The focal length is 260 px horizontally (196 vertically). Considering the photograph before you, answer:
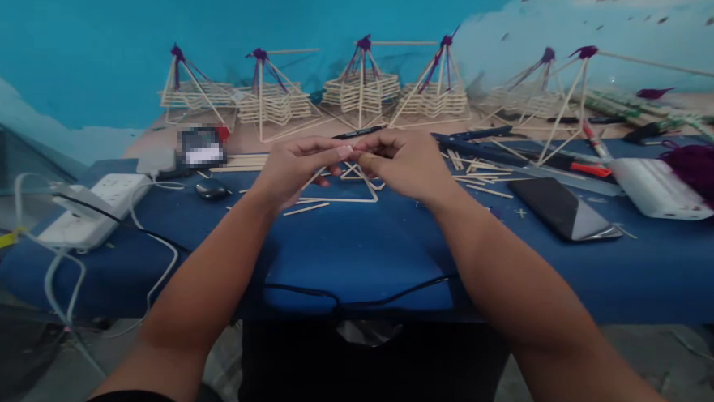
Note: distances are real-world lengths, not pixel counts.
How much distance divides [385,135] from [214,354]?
1173mm

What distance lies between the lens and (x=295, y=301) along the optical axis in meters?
0.32

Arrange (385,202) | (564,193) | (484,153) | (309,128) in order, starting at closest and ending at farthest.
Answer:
1. (385,202)
2. (564,193)
3. (484,153)
4. (309,128)

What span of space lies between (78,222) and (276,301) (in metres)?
0.34

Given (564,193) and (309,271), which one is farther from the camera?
(564,193)

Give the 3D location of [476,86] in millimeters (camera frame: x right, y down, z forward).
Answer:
(290, -367, 778)

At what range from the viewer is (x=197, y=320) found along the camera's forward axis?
231mm

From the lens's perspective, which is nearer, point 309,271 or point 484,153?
point 309,271

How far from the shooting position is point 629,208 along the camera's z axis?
460mm

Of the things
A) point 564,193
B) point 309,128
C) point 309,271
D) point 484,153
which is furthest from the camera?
point 309,128

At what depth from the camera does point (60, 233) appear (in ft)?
1.04

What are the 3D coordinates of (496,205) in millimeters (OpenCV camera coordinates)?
(210, 12, 436)

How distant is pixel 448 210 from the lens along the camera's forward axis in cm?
29.6

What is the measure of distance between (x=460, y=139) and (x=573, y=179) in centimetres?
20.2

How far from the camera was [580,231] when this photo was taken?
0.39 metres

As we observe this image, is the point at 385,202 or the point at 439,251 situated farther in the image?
the point at 385,202

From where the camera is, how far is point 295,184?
0.960ft

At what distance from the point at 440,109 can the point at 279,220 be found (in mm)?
467

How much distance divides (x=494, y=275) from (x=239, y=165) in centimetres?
47.3

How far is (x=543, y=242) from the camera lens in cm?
39.1

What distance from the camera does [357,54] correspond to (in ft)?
1.95

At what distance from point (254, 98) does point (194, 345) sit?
1.950ft

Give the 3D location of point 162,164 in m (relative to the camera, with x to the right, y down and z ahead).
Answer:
(-0.368, -0.092, 0.471)
